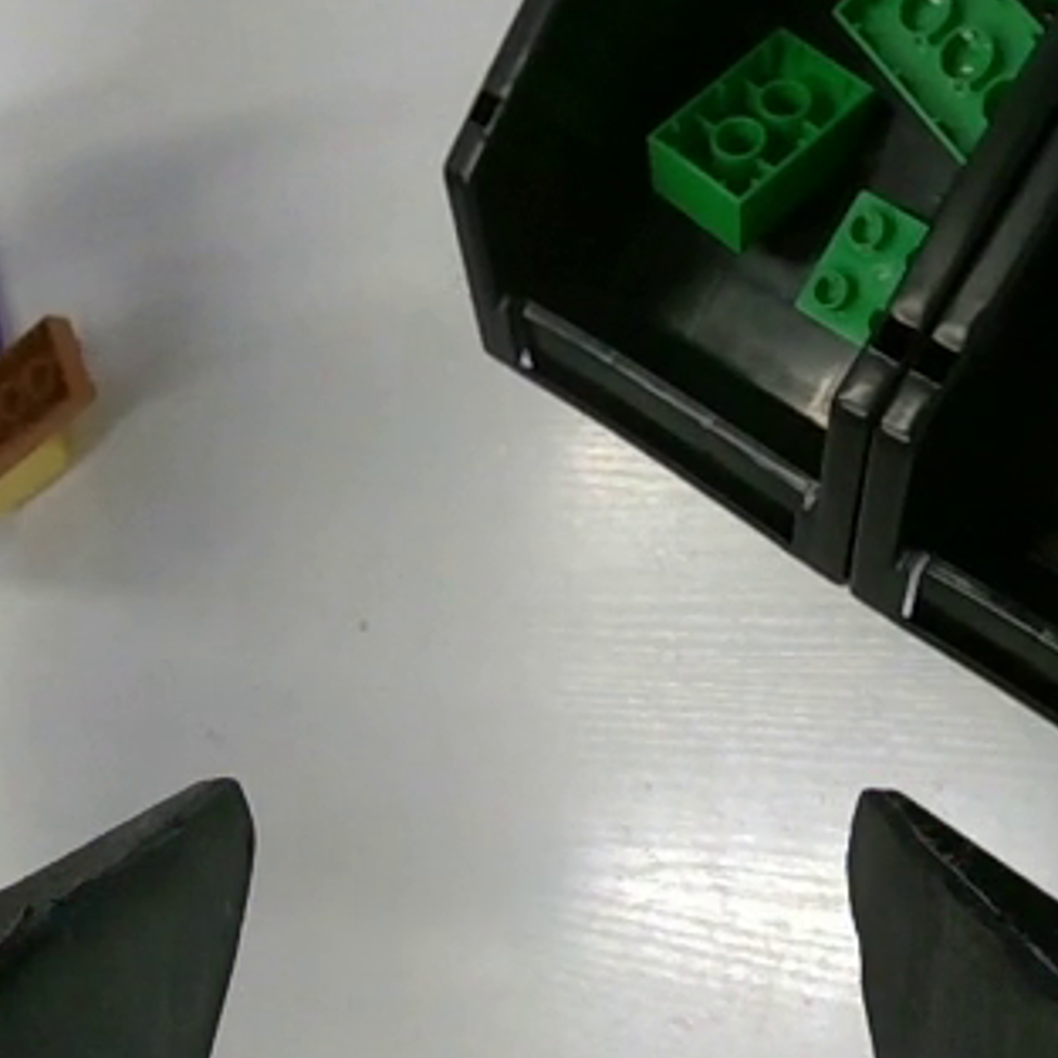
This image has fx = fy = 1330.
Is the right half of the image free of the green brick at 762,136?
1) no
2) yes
1
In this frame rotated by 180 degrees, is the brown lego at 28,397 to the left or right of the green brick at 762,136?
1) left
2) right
2
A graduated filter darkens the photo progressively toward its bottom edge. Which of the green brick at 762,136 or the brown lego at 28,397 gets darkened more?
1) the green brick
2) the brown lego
2
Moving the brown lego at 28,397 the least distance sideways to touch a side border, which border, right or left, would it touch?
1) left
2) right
1
